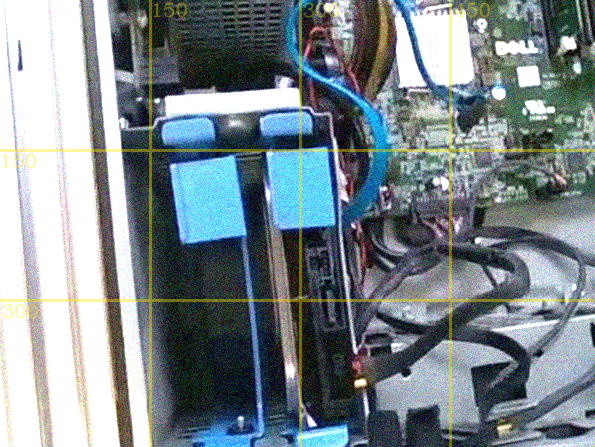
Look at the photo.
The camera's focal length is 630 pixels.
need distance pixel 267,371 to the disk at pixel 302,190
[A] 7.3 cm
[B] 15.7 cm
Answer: A
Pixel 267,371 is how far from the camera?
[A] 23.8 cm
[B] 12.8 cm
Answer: A
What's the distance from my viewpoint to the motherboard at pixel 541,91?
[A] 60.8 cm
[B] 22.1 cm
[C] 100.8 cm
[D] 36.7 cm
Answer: D
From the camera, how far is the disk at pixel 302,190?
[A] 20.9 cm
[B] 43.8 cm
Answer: A
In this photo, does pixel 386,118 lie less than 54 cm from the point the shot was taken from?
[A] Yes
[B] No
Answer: A
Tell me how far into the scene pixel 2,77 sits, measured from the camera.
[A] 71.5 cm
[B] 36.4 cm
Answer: B
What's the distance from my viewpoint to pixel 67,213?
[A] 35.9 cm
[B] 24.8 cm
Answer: A
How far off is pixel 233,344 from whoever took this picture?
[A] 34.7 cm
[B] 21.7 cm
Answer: A
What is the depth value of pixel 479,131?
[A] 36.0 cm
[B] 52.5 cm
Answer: A
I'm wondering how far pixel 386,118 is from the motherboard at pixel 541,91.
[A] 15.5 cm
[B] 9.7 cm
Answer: B
